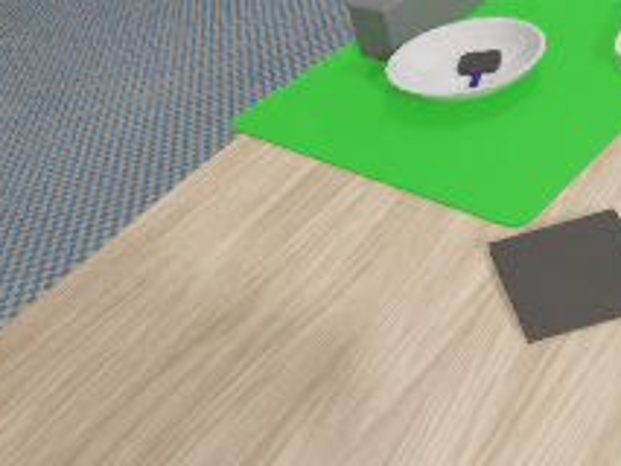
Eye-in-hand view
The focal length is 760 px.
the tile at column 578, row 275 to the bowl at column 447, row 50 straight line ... 23.7 cm
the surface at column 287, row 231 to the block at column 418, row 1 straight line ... 21.0 cm
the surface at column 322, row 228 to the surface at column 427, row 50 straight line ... 17.3 cm
